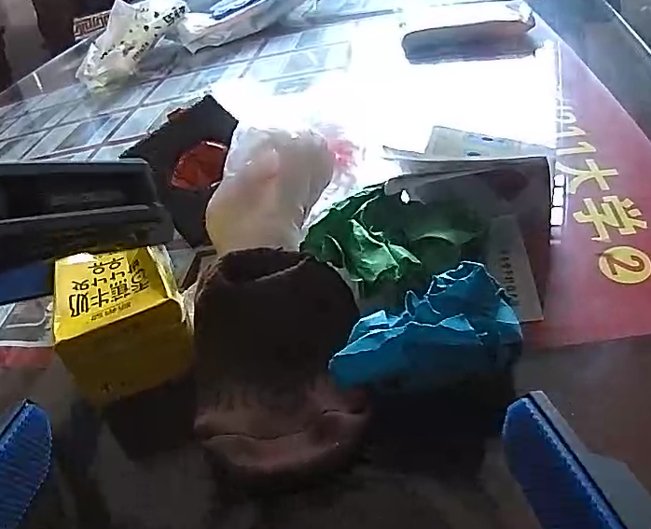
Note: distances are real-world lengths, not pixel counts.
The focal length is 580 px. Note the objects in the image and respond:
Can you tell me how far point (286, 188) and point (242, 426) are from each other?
10.5 cm

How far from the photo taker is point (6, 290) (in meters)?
0.205

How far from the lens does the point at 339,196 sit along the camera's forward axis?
250mm

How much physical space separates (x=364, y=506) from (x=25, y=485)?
103 mm

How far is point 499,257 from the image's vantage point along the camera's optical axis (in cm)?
24.3

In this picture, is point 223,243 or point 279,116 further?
point 279,116

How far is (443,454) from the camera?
172 mm

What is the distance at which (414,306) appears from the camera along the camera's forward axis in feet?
0.573

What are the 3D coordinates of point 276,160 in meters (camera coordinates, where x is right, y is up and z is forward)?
(-0.021, 0.045, 0.244)

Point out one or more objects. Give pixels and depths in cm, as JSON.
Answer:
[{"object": "carton", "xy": [120, 319], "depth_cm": 19.7}]

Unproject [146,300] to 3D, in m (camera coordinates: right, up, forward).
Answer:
(-0.065, -0.014, 0.203)

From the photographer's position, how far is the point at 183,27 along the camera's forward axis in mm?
630

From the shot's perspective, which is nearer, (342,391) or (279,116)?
(342,391)

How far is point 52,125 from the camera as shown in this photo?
1.795 ft

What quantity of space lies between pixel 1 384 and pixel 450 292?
20.8cm

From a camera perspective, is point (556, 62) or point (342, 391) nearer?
point (342, 391)

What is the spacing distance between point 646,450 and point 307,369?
117 millimetres

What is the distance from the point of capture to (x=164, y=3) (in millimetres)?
642
